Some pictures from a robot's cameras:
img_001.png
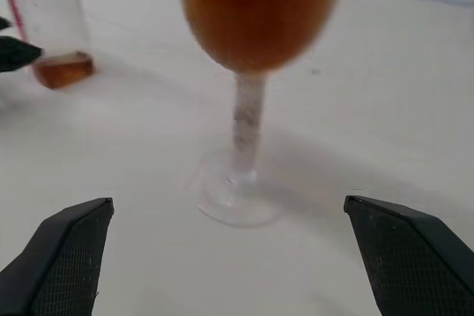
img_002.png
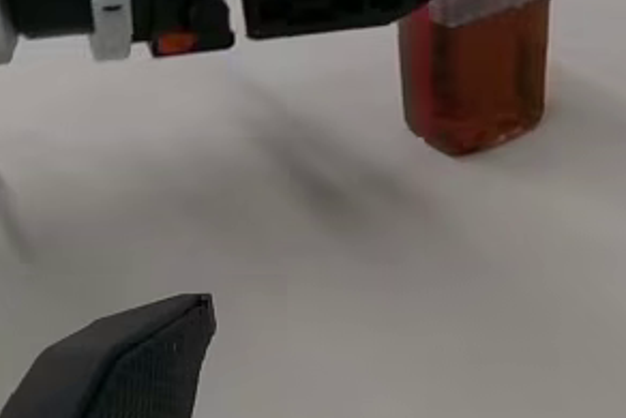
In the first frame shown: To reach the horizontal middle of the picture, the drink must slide right.
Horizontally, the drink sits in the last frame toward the right.
